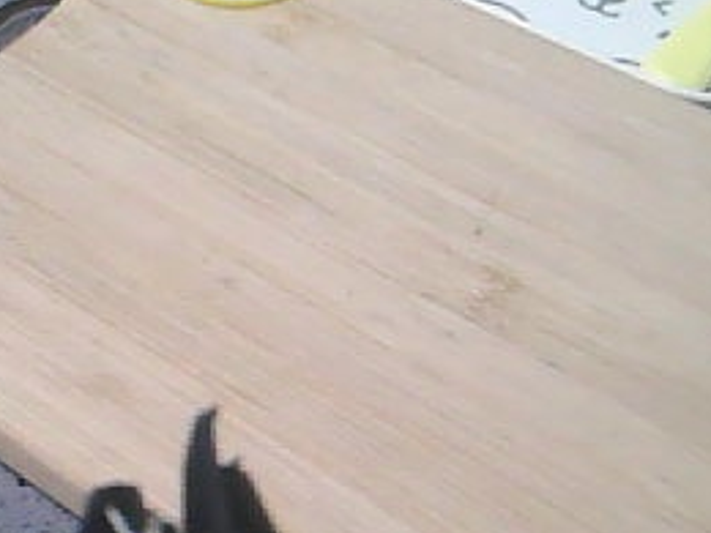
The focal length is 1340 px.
Taking depth into account, pixel (x=384, y=487) and pixel (x=395, y=200) are 4.0 inches apart.
The direct distance between pixel (x=466, y=263) and pixel (x=463, y=433) works out to 2.4 inches.
Pixel (x=466, y=263) sits 15.7 inches from the camera.
